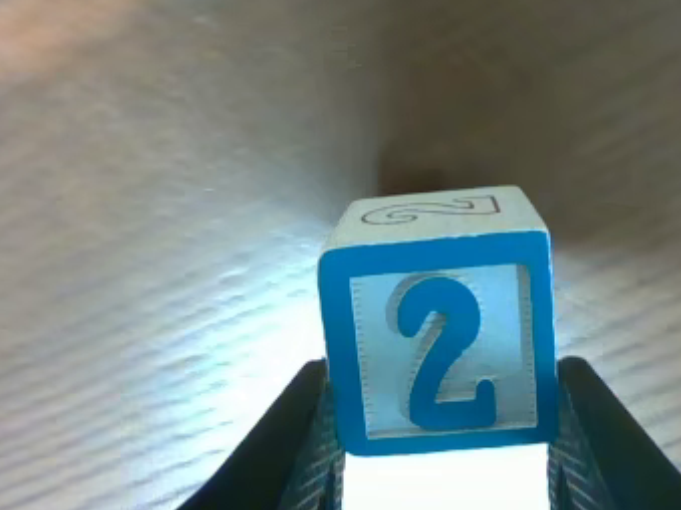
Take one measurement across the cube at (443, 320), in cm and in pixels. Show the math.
True span ~ 2.9 cm
Edges: (324, 330), (550, 312)
Apparent span = sqrt((550 - 324)**2 + (330 - 312)**2) = 227 px
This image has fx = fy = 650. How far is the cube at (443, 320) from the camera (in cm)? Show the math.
Depth = focal length * true span / apparent span = 650 * 2.9 / 227 = 8.3 cm
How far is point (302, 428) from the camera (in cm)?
7.4
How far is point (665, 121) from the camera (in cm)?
11.5
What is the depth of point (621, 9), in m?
0.112
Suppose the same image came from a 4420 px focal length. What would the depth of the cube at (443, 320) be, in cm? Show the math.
Depth = focal length * true span / apparent span = 4420 * 2.9 / 227 = 56.5 cm
